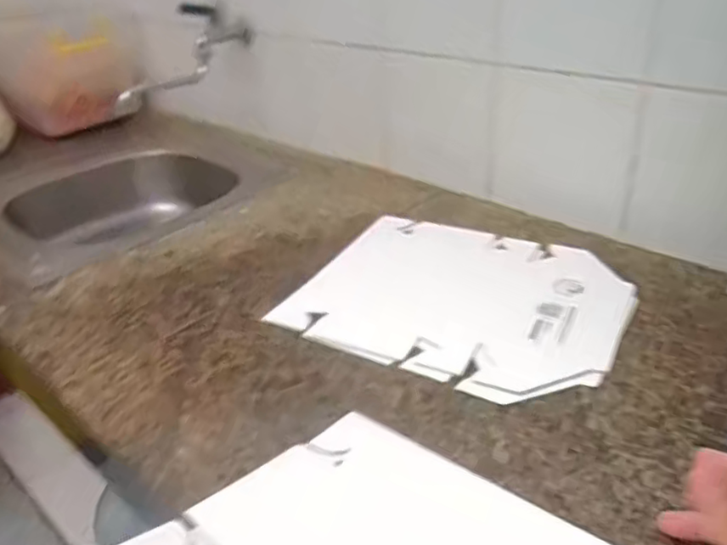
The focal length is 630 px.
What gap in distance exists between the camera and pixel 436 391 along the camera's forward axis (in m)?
0.582

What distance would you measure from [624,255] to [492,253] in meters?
0.162

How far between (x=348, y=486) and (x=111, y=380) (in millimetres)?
279

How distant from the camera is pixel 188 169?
1334 millimetres

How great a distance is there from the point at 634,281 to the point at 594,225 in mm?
135

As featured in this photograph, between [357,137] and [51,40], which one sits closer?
[357,137]

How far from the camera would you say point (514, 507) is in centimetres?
46.8

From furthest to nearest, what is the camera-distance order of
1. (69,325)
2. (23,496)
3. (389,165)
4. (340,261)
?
(23,496)
(389,165)
(340,261)
(69,325)

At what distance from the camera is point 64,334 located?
693mm

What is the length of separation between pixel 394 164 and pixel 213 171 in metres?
0.513

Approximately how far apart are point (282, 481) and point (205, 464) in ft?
0.262

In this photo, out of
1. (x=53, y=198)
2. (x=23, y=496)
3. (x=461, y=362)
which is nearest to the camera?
(x=461, y=362)

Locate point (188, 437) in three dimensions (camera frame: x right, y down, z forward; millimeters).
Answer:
(-151, 143, 547)

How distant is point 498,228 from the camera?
0.859 meters

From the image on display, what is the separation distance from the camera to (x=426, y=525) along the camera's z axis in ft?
1.501

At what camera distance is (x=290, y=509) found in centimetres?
46.2

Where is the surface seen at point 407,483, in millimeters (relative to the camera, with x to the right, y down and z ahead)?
(34, 164, 491)

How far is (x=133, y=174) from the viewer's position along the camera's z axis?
4.197 feet

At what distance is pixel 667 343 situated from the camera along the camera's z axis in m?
0.621

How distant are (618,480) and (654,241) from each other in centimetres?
39.2

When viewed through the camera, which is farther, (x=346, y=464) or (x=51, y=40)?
(x=51, y=40)

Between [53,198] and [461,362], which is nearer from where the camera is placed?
[461,362]

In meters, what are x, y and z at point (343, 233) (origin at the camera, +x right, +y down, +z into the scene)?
(-0.027, -0.054, 0.862)
